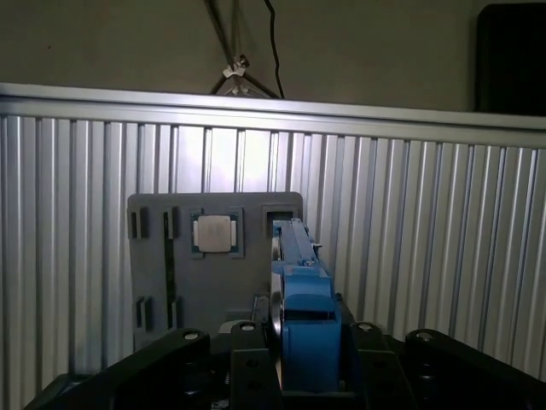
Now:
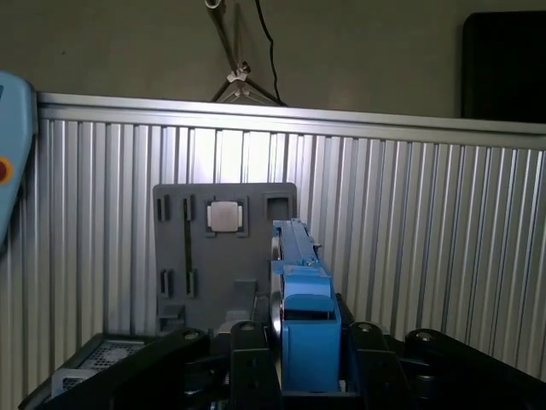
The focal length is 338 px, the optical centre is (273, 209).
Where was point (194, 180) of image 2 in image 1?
[177, 189]
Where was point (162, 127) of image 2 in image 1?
[139, 125]
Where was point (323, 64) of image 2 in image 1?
[327, 59]
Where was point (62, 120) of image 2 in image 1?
[17, 116]
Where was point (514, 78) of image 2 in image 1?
[533, 73]
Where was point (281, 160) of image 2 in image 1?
[284, 164]
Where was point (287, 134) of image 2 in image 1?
[290, 133]
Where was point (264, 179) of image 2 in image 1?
[263, 188]
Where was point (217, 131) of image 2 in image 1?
[205, 129]
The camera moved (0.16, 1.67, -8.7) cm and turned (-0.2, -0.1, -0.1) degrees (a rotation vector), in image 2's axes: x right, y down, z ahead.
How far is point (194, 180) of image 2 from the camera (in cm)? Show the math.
Same point in image 1: (177, 189)
Lens distortion: small
Without the rotation = (177, 189) rotated by (0.2, 0.1, 0.1) degrees = (178, 188)
Parallax in x = 178 - 194 = -16 px
Pixels from centre = 178 - 273 = -95 px
Depth = (focal length × move right - pixels from centre × move ahead) / parallax = (338 × 0.16 - (-95) × (-8.7)) / (-16) = (54.08 - 826.5) / (-16) = -772.42 / (-16) = 48.3 cm
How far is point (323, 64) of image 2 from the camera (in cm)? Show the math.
Same point in image 1: (327, 59)
Lens distortion: small
Without the rotation = (327, 59) rotated by (0.2, 0.1, 0.1) degrees = (328, 58)
Parallax in y = 58 - 64 = -6 px, too small to triangulate
Estimated depth ≈ 122.0 cm
